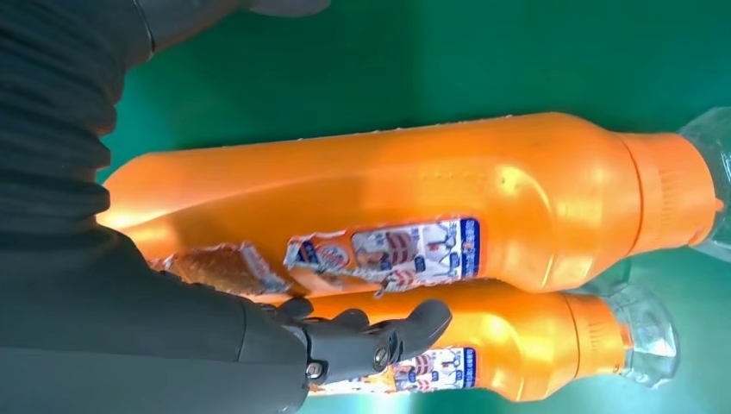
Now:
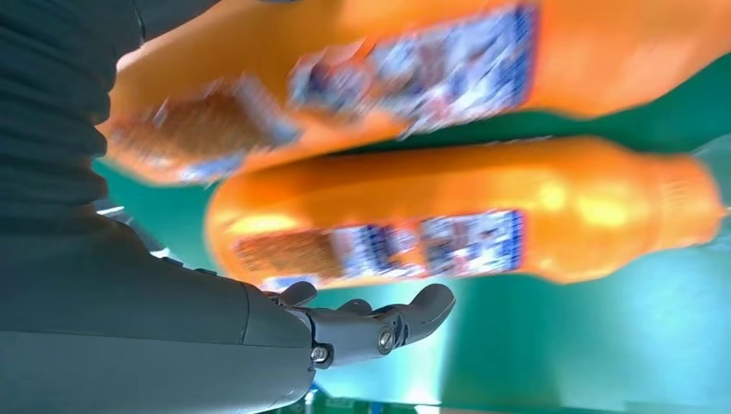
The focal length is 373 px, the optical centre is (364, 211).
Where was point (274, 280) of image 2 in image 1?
hidden
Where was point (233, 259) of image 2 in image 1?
hidden
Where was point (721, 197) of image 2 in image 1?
[630, 333]
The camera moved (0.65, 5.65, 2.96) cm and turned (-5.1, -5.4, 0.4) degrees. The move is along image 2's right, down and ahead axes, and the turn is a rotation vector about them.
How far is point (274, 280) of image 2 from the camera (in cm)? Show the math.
In image 1: hidden, so can't triangulate
Depth ≈ 23.0 cm
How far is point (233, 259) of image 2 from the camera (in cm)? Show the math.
In image 1: hidden, so can't triangulate
Depth ≈ 22.1 cm
